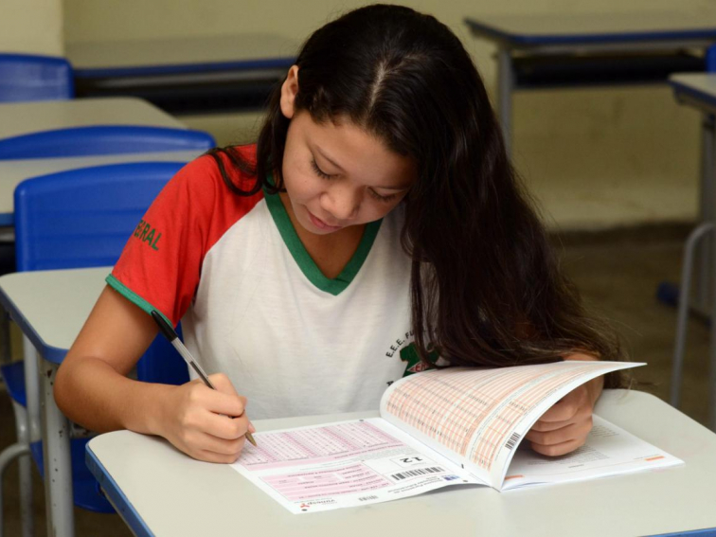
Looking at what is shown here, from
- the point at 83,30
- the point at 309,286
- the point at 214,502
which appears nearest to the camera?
the point at 214,502

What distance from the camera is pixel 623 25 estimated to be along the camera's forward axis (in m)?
4.02

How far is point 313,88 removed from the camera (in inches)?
47.3

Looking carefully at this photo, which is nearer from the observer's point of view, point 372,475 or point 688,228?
point 372,475

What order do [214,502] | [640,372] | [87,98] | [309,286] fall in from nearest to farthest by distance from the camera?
[214,502] → [309,286] → [640,372] → [87,98]

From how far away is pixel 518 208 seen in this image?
52.2 inches

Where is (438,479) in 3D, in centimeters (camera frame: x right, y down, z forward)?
(7, 19, 101)

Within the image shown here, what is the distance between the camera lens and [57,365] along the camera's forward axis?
4.39ft

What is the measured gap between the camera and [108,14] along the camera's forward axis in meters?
4.34

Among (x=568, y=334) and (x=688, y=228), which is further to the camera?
(x=688, y=228)

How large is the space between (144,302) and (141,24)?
3361mm

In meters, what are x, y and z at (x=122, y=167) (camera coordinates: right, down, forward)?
(-0.40, -0.17, 1.86)

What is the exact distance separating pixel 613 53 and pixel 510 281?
2.99 m

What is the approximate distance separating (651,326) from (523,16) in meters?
1.39

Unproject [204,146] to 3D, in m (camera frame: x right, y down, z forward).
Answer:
(-0.33, -0.27, 2.39)

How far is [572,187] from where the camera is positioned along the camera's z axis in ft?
16.1

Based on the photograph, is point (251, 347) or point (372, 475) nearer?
point (372, 475)

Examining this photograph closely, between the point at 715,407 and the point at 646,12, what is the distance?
2149mm

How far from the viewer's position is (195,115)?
3580 millimetres

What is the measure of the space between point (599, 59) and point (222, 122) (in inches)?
61.5

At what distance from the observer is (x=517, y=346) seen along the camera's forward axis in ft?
4.21

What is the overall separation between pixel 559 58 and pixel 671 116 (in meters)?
1.18

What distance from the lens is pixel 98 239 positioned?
1857mm
